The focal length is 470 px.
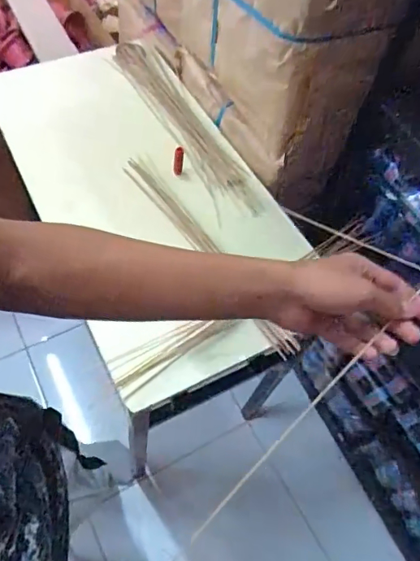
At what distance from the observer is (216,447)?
1447 mm

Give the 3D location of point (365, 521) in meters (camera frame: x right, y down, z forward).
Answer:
(0.408, 0.639, 1.316)

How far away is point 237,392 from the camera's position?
1.440 meters

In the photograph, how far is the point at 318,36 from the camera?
66.6 centimetres

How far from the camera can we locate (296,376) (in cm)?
139.9

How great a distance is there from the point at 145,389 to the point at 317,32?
55.8cm

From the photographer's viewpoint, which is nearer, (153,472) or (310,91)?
(310,91)

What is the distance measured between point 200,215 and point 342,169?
0.283m

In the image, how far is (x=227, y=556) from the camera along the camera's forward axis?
1.395m

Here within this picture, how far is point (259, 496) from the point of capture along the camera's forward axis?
57.49 inches

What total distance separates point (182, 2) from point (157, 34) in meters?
0.177

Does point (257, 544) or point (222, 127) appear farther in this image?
point (257, 544)

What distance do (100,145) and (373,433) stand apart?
1002mm

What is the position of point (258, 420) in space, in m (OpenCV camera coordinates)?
(0.139, 0.415, 1.436)

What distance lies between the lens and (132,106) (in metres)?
0.979

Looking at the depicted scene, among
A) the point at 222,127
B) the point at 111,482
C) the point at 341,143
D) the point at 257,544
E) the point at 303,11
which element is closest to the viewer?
the point at 303,11

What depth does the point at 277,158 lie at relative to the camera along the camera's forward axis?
857mm

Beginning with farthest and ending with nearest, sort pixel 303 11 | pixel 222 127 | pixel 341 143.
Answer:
pixel 222 127 → pixel 341 143 → pixel 303 11

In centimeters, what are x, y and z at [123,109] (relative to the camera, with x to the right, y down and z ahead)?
(-18.8, -36.5, 97.7)

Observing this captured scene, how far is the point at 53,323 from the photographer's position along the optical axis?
1.461 metres

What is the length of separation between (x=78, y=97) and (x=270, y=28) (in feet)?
1.623

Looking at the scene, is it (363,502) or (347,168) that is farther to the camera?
(363,502)

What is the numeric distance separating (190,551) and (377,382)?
0.796 metres
